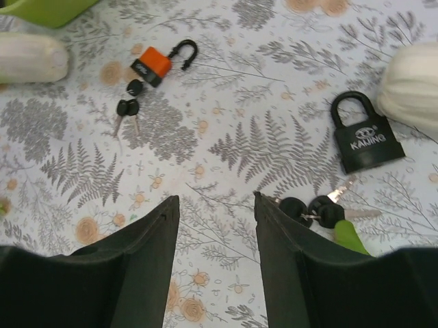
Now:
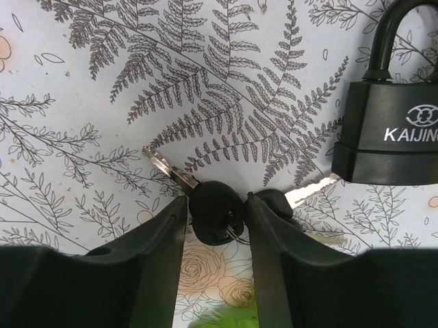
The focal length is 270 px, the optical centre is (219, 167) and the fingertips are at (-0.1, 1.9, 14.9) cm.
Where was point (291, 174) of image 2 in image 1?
[327, 186]
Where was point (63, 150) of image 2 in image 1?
[223, 202]
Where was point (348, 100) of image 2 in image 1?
[335, 142]
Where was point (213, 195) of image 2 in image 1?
[289, 203]
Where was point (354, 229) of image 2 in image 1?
[387, 209]
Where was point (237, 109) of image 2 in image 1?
[288, 164]
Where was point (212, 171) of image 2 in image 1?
[287, 194]
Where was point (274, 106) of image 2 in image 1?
[304, 157]
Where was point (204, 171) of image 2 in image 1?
[283, 195]
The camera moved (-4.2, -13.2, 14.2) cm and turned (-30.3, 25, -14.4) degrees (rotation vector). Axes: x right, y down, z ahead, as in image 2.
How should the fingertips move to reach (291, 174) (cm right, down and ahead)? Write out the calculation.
Match in image 1: (327, 186)
Lens distortion: small
Corrected for the turn = (327, 186) rotated by (30.3, -25, 14.4) degrees = (217, 50)
Shift in y = 50 - 174 = -124 px
Pixels from centre = 50 - 167 = -117 px
Depth = (focal length * move down - pixels from centre * move ahead) / shift = (270 * (-13.2) - (-117) * 14.2) / (-124) = (-3564 - (-1661.4)) / (-124) = -1902.6 / (-124) = 15.3 cm
Right of the camera = (x - centre x) * depth / focal length = (291 - 219) * 15.3 / 270 = 4.1 cm
Down from the camera = (y - centre y) * depth / focal length = (174 - 167) * 15.3 / 270 = 0.4 cm
Offset = (right, down, depth) - fingertips = (4.1, 0.4, 15.3) - (-0.1, 1.9, 14.9) = (4.2, -1.5, 0.4) cm
Is that point where the fingertips would close? maybe
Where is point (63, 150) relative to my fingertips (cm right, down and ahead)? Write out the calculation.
Match in image 1: (223, 202)
Lens distortion: small
Corrected for the turn = (223, 202) rotated by (30.3, -25, 14.4) degrees = (101, 30)
Shift in y = 30 - 150 = -120 px
Pixels from centre = 30 - 167 = -137 px
Depth = (focal length * move down - pixels from centre * move ahead) / shift = (270 * (-13.2) - (-137) * 14.2) / (-120) = (-3564 - (-1945.4)) / (-120) = -1618.6 / (-120) = 13.5 cm
Right of the camera = (x - centre x) * depth / focal length = (63 - 219) * 13.5 / 270 = -7.8 cm
Down from the camera = (y - centre y) * depth / focal length = (150 - 167) * 13.5 / 270 = -0.8 cm
Offset = (right, down, depth) - fingertips = (-7.8, -0.8, 13.5) - (-0.1, 1.9, 14.9) = (-7.7, -2.7, -1.4) cm
Is that point where the fingertips would close? no
